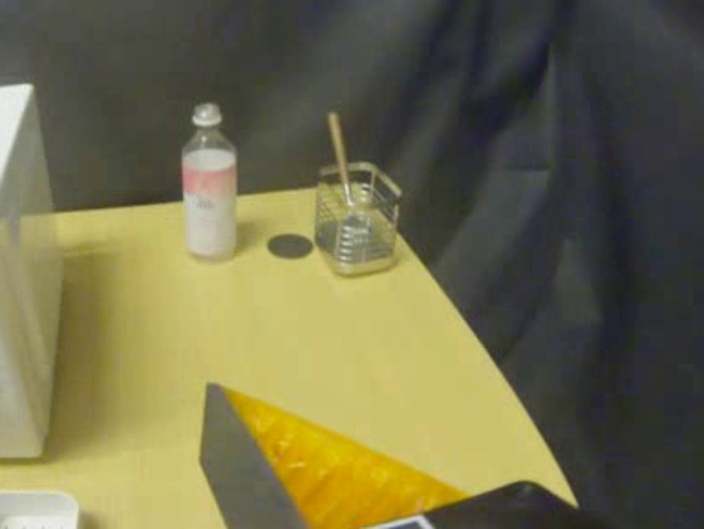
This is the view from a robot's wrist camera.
What distance is there between the spot at pixel [273, 35] and the yellow table at pixel [160, 365]? 44.6 cm
For the spot at pixel [520, 79] and the yellow table at pixel [160, 365], which is farther from the camera? The spot at pixel [520, 79]
camera-to-spot at pixel [128, 222] minus camera-to-spot at pixel [108, 399]? 24.2 cm
Find the depth of the spot at pixel [222, 53]. 64.9 cm
Estimate how far the spot at pixel [441, 345] lies from the spot at pixel [319, 467] in the physical scene. 48.2 cm
how far away is the spot at pixel [128, 222] from the spot at pixel [520, 79] 62.4 cm
What's the range from the camera to the spot at pixel [319, 467]? 11.9 cm
